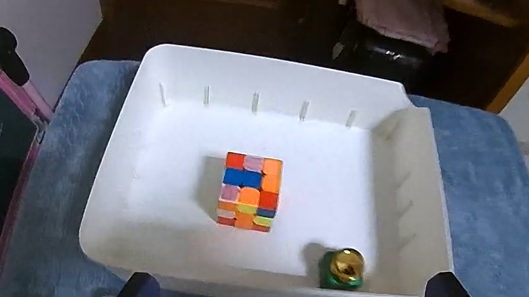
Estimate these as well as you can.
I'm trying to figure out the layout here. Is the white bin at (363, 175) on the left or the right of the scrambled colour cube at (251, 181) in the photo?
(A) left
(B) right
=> (B)
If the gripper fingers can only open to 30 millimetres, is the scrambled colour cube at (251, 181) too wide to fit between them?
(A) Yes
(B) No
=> (A)
